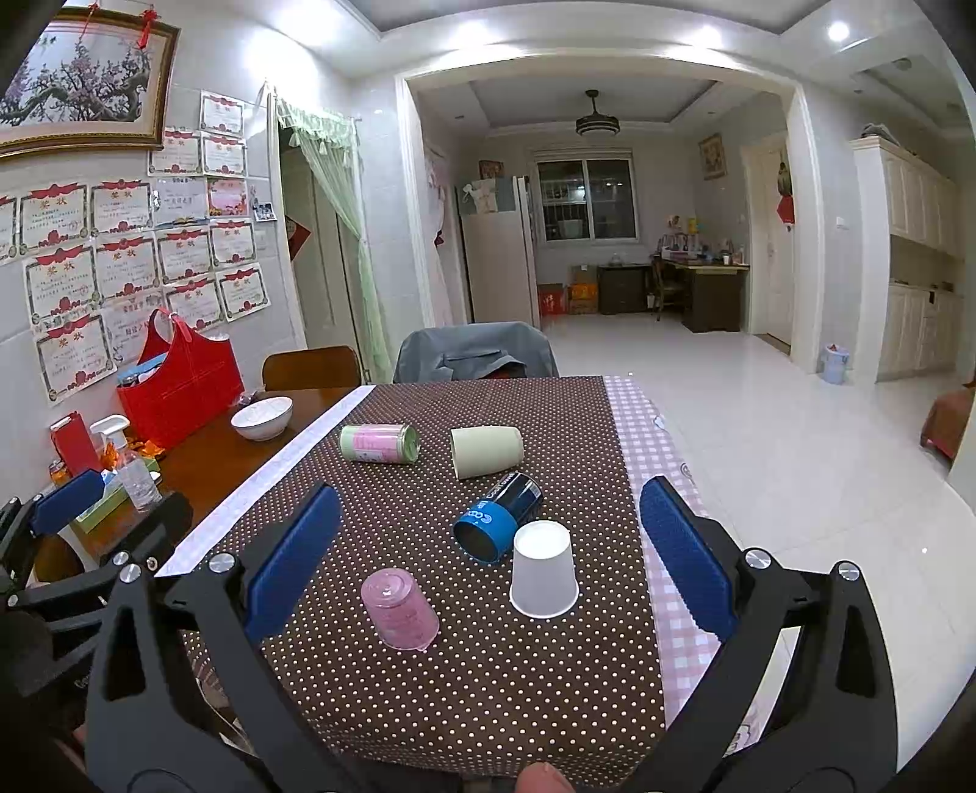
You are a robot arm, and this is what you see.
From the camera's viewpoint, on which side of the pink-and-green can located at (380, 443) is the white paper cup located at (543, 578) not located: right or left?
Answer:
Left
With two side-by-side cameras at this spot, which would have the bigger pixel offset between views: the pale green cup located at (487, 450) or the pink cup located at (400, 609)?
Answer:
The pink cup
If the robot collected items in top-down order as shown in the photo, which of the pale green cup located at (487, 450) or the pink cup located at (400, 609) would be collected earlier?
Answer:
The pale green cup
With y pointing up, when moving the mouse from the pink-and-green can located at (380, 443) to the pink cup located at (400, 609), is the vertical offset negative or positive?
Answer:
Negative
Looking at this photo, which side of the white paper cup located at (543, 578) holds the pink-and-green can located at (380, 443), right or left?
Answer:
Left
Were the two exactly the same model, which would appear bigger in this gripper's view, the white paper cup located at (543, 578) or the pale green cup located at (487, 450)?
Answer:
The white paper cup
